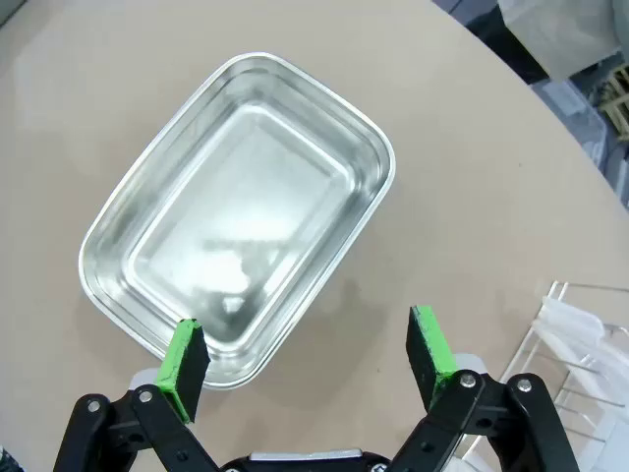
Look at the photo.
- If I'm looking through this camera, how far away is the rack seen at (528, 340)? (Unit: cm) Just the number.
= 28.1
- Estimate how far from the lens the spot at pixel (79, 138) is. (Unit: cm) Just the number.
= 22.8
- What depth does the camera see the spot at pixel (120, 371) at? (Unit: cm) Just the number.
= 22.3
